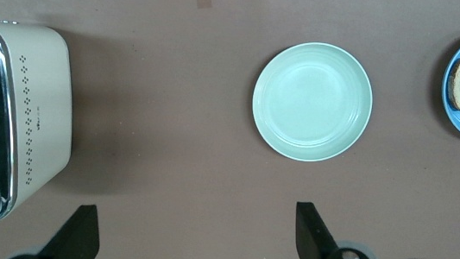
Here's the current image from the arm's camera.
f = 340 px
Need to align with the toaster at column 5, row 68: what's my horizontal and vertical correction?
Answer: Slide 23.5 centimeters left and 6.2 centimeters up.
If we only count the gripper's forward direction, how far is the toaster from the fingertips?
Answer: Around 22.0 centimeters forward.
